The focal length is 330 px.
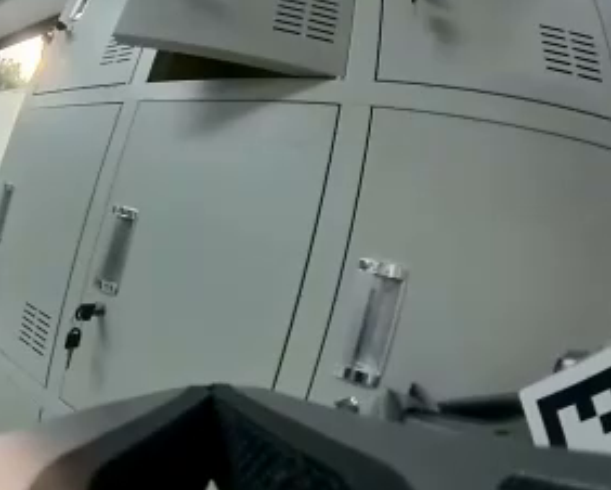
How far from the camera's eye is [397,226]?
29.8cm

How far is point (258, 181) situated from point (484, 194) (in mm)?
210

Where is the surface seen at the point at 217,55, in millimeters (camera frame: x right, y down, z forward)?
(-85, -205, 310)

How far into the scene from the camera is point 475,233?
287 mm

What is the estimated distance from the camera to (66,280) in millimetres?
348

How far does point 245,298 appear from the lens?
0.31m

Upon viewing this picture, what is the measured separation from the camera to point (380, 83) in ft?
1.05

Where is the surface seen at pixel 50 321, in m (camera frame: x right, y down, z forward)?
(-0.332, 0.111, 0.343)

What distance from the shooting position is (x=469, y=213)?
290mm

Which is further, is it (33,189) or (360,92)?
(33,189)

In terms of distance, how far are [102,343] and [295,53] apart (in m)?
0.40

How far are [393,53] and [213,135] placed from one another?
0.21m

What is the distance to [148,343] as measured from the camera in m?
0.32

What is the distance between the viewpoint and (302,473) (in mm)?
71

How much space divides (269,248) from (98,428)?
25.1cm

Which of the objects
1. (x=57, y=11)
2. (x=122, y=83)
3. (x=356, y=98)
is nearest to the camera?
(x=356, y=98)

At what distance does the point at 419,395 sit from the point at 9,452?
0.26 metres

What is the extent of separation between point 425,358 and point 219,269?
0.670 feet

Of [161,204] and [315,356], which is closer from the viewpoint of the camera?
[315,356]

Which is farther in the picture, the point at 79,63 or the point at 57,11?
the point at 57,11

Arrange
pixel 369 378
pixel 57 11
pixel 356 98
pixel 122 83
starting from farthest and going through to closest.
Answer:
pixel 57 11 → pixel 122 83 → pixel 356 98 → pixel 369 378

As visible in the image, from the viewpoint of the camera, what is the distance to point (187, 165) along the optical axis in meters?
0.34

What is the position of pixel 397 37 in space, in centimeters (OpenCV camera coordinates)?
(10.9, -21.8, 32.5)
